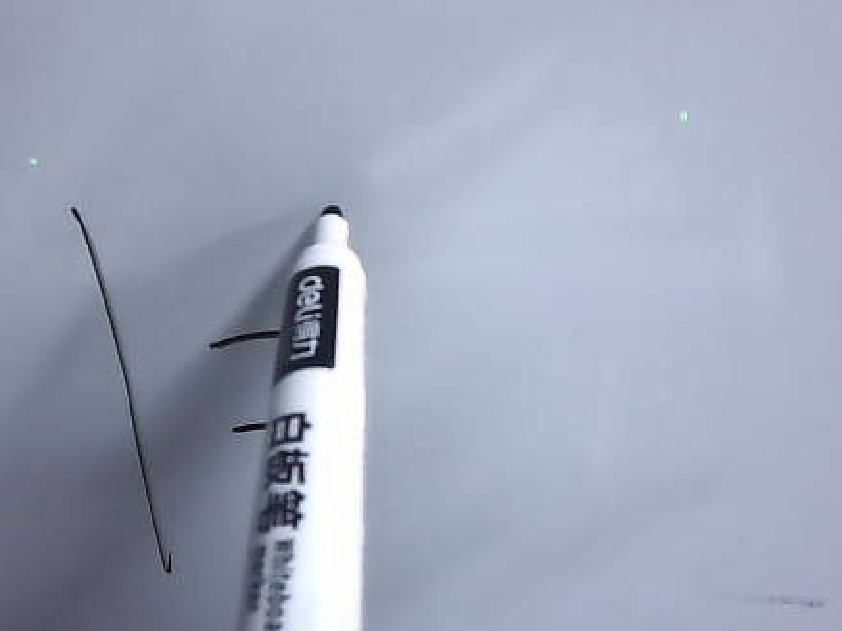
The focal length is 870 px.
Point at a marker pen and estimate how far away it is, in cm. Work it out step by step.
Pixel: (302, 497)
Edge pixels: (259, 495), (364, 511)
Size in the image = sqrt((364 - 259)^2 + (511 - 495)^2) = 106 px
Actual size ≈ 1.4 cm
Depth = focal length * actual size / size in the image = 870 * 1.4 / 106 = 11.5 cm
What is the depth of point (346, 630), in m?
0.101
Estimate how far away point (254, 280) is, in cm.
20.8
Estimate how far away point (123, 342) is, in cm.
22.9
